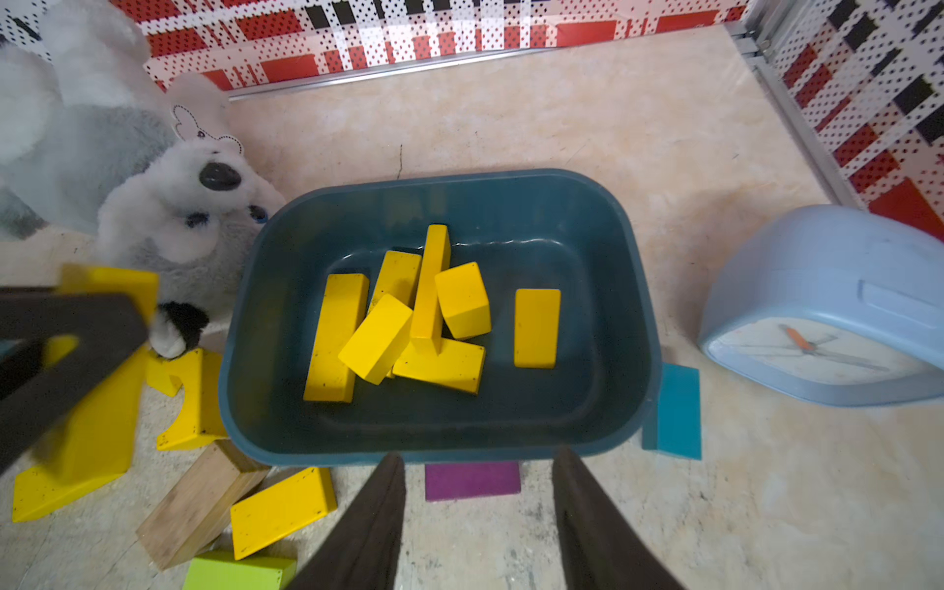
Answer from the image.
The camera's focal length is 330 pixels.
**Asked to hand over the right-hand one of the two as seen in the picture, which would you give, the yellow brick at (536, 302) or the yellow block at (296, 502)?
(A) the yellow block
(B) the yellow brick**
B

**In a frame centered on the yellow brick at (536, 302) with image x pointing right, is the x coordinate of the yellow block at (296, 502) negative or positive?
(A) positive
(B) negative**
B

